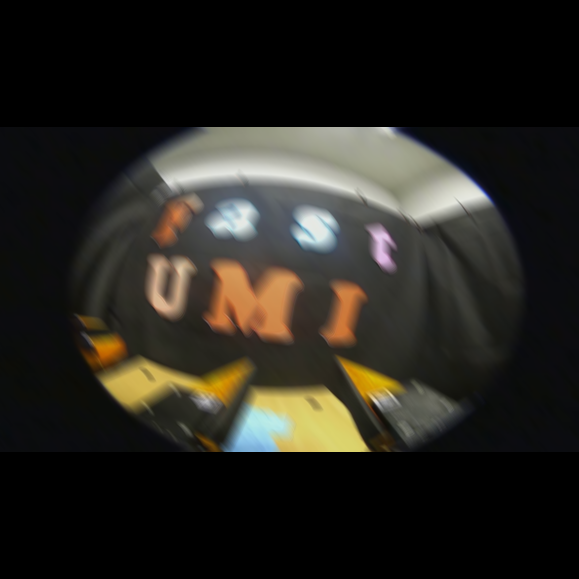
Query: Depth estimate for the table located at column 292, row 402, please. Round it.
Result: Approximately 52 cm
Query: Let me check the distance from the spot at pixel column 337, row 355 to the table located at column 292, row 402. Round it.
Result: Approximately 33 cm
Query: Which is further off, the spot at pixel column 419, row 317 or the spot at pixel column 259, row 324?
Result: The spot at pixel column 419, row 317
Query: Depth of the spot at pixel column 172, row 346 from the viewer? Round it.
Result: Approximately 51 cm
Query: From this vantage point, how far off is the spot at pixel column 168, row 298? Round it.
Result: Approximately 54 cm
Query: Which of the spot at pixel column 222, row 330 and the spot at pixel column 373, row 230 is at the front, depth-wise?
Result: The spot at pixel column 222, row 330
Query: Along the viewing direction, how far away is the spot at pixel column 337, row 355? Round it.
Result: Approximately 63 cm
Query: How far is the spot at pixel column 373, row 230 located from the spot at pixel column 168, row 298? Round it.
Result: Approximately 115 cm
